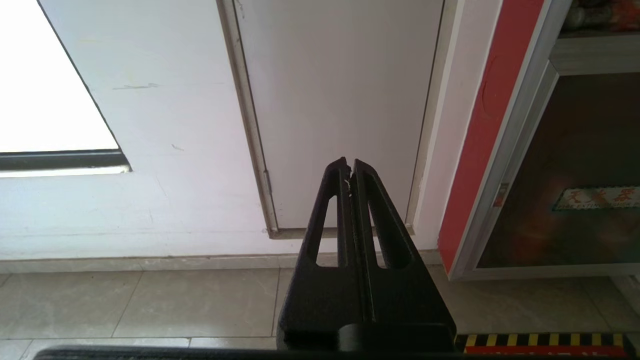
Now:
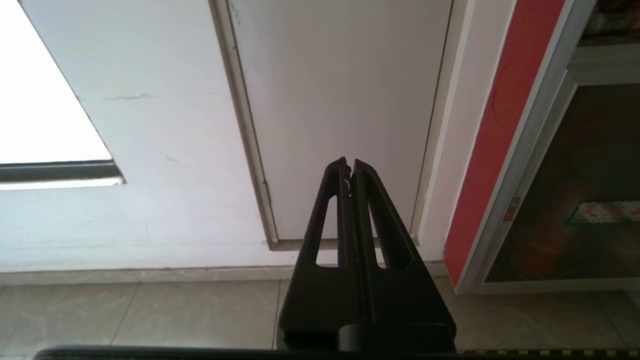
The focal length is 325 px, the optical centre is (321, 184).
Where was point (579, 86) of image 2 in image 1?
[560, 76]
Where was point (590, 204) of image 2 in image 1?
[574, 190]
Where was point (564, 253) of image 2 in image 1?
[551, 239]
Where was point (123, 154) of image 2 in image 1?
[130, 143]
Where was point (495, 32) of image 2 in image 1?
[485, 26]
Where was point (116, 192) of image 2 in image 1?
[122, 180]
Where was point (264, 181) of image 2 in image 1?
[265, 170]
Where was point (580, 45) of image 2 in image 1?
[561, 37]
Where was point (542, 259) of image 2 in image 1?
[531, 245]
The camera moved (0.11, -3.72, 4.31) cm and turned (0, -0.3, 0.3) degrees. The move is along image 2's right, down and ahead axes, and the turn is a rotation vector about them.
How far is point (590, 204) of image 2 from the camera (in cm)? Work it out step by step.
Same point in image 1: (574, 190)
Lens distortion: small
Without the rotation = (574, 190) rotated by (0, 0.3, -0.3) degrees = (577, 189)
Disparity in y = 189 − 204 = -15 px
Pixels from centre = 189 − 184 = 5 px
Depth = (focal length × move down − pixels from centre × move ahead) / disparity = (325 × (-3.72) − 5 × 4.31) / (-15) = (-1209 − 21.55) / (-15) = -1230.55 / (-15) = 82.0 cm
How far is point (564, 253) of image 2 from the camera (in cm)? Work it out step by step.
Same point in image 1: (551, 239)
Lens distortion: small
Without the rotation = (551, 239) rotated by (0, 0.3, -0.3) degrees = (554, 238)
Disparity in y = 238 − 253 = -15 px
Pixels from centre = 238 − 184 = 54 px
Depth = (focal length × move down − pixels from centre × move ahead) / disparity = (325 × (-3.72) − 54 × 4.31) / (-15) = (-1209 − 232.74) / (-15) = -1441.74 / (-15) = 96.1 cm
